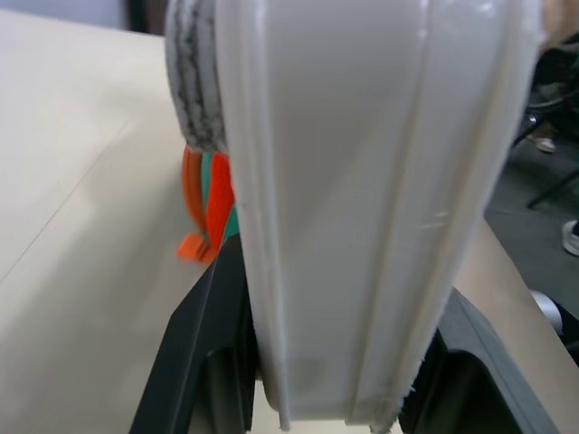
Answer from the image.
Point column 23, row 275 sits 24.2 cm from the camera.
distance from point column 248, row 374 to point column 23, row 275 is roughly 25.2 cm
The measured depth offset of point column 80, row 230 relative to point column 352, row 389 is 21.5 cm.
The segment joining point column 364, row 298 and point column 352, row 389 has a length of 2.0 cm.
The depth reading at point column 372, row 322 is 5.8 cm.
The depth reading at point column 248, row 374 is 6.3 cm.
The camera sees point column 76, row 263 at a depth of 25.7 cm.
